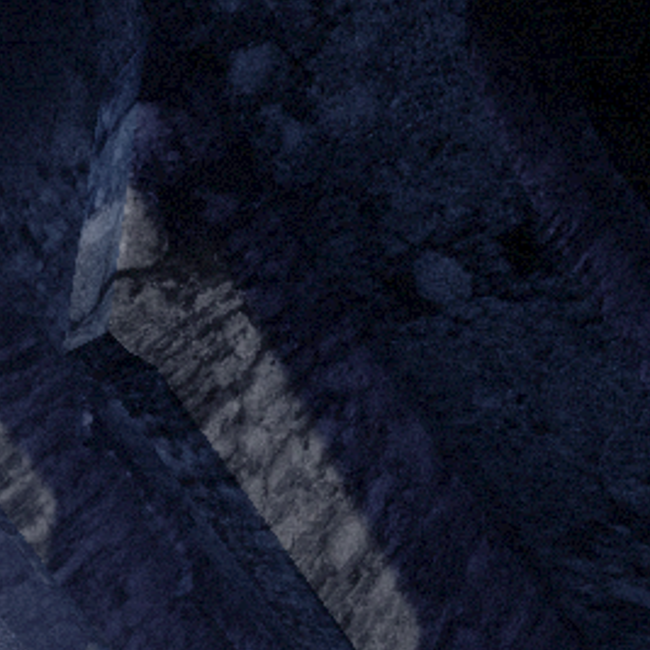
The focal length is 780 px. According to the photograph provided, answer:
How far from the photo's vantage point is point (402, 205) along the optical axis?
3.49 m

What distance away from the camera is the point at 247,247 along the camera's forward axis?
12.9ft

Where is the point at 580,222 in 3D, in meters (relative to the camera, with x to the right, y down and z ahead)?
(1.05, -0.43, 3.23)

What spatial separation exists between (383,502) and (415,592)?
493mm

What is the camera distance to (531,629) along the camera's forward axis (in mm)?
4565

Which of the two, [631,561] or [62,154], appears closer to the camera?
[631,561]

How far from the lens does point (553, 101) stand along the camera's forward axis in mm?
3128

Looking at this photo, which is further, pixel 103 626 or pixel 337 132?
pixel 103 626

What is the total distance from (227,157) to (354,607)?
2350 millimetres

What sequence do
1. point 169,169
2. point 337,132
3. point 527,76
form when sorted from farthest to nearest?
point 169,169 > point 337,132 > point 527,76

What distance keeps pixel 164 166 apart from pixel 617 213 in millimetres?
2081

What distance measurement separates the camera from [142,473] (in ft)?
25.5

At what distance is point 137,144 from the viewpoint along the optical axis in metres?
3.69

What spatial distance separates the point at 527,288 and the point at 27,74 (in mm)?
3376

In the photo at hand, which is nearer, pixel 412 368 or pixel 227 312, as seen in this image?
pixel 227 312

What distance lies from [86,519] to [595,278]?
19.0 feet

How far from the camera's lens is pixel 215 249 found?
383 centimetres

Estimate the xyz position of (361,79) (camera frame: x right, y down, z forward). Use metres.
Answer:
(0.15, -1.03, 3.20)

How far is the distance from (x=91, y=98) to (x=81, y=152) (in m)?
0.51

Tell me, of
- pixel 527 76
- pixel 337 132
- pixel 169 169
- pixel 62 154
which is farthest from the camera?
pixel 62 154

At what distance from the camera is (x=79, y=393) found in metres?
7.60

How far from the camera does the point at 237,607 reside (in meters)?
8.09

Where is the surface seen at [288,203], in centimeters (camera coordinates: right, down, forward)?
(-19, -63, 396)
